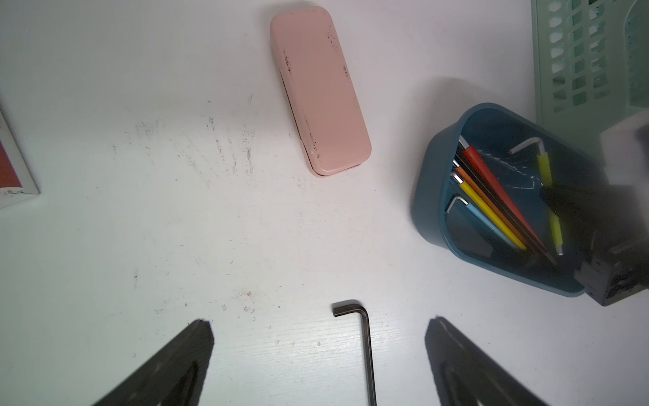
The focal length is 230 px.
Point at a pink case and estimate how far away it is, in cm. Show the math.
Pixel: (307, 52)
Opposite edges: (289, 99), (350, 80)
Apparent size = √((350 - 289)² + (99 - 80)²) = 64 px
True size ≈ 7.0 cm
Depth = focal length · true size / apparent size = 230 · 7.0 / 64 = 25.2 cm
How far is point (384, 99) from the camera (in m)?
0.290
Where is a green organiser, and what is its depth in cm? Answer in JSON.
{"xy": [578, 83], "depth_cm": 31.2}
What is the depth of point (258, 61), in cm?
25.4
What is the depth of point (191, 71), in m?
0.238
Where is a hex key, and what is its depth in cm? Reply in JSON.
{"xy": [352, 308], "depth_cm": 26.7}
